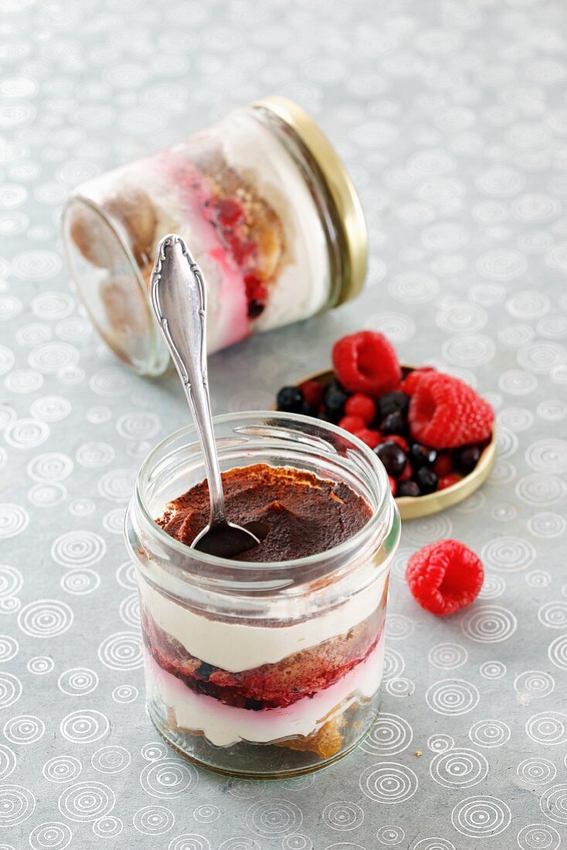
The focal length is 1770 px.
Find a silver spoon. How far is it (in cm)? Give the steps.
Position in the image: (192, 372)
Edge pixels: (167, 236), (228, 555)
Size in the image = sqrt((228 - 167)^2 + (555 - 236)^2) = 325 px
True size ≈ 9.5 cm
Depth = focal length * true size / size in the image = 1770 * 9.5 / 325 = 51.7 cm
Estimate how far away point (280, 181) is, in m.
0.68
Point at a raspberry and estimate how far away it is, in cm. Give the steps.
Position in the image: (448, 413)
Edge pixels: (412, 398), (490, 430)
Size in the image = sqrt((490 - 412)^2 + (430 - 398)^2) = 84 px
True size ≈ 3.1 cm
Depth = focal length * true size / size in the image = 1770 * 3.1 / 84 = 65.3 cm
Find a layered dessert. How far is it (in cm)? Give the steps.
Position in the image: (268, 653)
Edge pixels: (260, 742), (280, 467)
Size in the image = sqrt((280 - 260)^2 + (742 - 467)^2) = 276 px
True size ≈ 8.2 cm
Depth = focal length * true size / size in the image = 1770 * 8.2 / 276 = 52.6 cm
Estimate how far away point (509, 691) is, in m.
0.57
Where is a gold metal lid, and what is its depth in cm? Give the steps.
Position in the image: (439, 494)
Edge pixels: (303, 377), (466, 496)
Size in the image = sqrt((466 - 303)^2 + (496 - 377)^2) = 202 px
True size ≈ 7.3 cm
Depth = focal length * true size / size in the image = 1770 * 7.3 / 202 = 64.0 cm
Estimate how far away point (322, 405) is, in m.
0.68
